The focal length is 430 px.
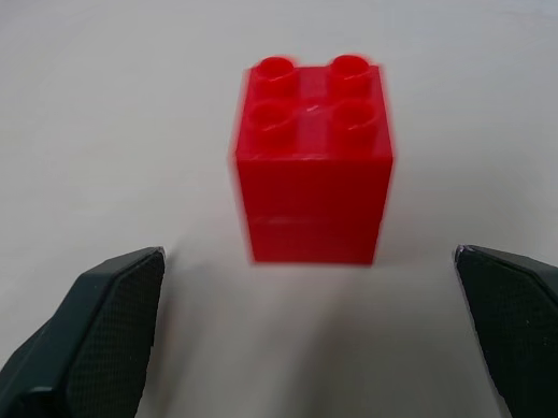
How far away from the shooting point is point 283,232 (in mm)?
93

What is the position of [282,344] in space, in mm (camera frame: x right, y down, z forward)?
(1, 30, 92)

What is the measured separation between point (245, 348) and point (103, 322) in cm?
3.6

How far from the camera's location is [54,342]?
0.059 metres

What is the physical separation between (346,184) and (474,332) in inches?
1.77

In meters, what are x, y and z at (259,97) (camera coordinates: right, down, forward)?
(-0.004, -0.024, 0.089)

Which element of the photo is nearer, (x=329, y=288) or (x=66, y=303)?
(x=66, y=303)

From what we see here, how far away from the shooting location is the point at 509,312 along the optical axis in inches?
3.08

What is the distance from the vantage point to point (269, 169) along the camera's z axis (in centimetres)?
8.0

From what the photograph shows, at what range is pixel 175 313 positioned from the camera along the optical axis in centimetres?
9.7

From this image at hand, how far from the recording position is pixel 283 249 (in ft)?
0.325

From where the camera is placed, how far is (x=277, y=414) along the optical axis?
82 millimetres

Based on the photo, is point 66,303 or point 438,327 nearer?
point 66,303

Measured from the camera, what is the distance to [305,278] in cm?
10.2

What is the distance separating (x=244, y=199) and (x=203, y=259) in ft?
0.089

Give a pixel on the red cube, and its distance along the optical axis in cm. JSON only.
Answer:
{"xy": [314, 160], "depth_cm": 7.8}

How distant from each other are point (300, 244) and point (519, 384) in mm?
50
